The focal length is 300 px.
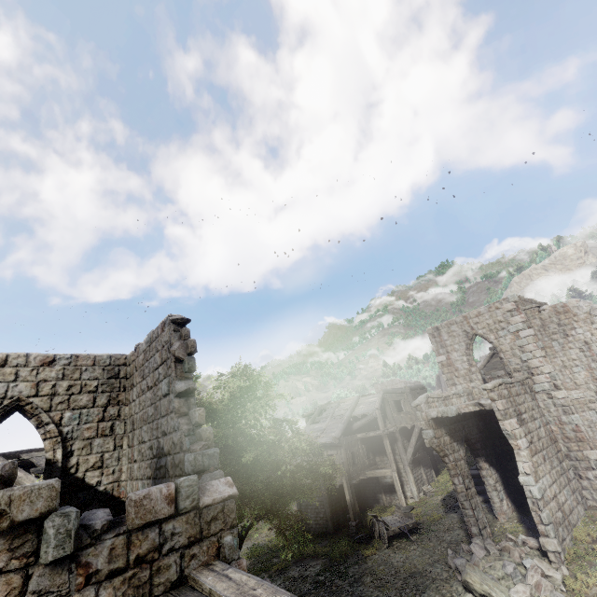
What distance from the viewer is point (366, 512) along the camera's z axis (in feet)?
82.6

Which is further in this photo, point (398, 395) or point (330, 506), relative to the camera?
point (398, 395)

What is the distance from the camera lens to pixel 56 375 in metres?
8.57

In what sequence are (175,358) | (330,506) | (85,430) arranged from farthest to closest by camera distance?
(330,506) > (85,430) > (175,358)

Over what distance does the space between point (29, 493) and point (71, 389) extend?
616 cm

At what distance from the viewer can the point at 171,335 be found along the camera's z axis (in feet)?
24.2

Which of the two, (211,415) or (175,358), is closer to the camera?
(175,358)

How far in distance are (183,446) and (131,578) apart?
2215 mm

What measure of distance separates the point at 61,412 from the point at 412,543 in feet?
59.5

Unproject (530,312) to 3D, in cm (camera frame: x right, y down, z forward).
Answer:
(1330, 83, 1712)

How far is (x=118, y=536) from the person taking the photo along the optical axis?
3.92 m

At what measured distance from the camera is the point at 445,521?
17516 millimetres

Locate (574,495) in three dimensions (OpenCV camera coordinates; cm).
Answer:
(1282, 918, 1388)

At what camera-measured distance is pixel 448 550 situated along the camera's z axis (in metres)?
13.9

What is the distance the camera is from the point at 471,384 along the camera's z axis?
62.4ft

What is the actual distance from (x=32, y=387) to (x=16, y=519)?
6.24m

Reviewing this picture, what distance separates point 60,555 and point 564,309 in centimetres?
2141

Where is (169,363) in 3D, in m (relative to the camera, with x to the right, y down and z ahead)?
(-3.07, 1.54, 7.10)

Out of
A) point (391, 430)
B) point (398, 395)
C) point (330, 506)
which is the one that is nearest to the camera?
point (330, 506)

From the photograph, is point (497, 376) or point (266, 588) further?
point (497, 376)

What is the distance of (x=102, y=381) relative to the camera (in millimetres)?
9211

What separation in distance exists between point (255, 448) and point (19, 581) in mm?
8120

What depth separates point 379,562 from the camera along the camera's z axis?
50.5 feet
